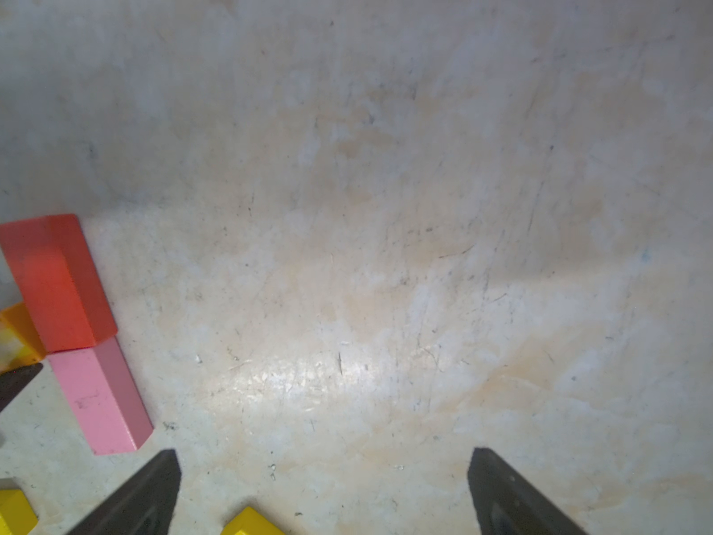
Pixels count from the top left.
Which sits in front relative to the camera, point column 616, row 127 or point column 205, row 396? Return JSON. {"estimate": "point column 616, row 127"}
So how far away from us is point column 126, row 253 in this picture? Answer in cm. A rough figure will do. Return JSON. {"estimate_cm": 14}
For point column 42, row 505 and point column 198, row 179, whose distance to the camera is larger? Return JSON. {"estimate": "point column 42, row 505"}
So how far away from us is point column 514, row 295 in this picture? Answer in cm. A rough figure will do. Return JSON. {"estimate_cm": 14}
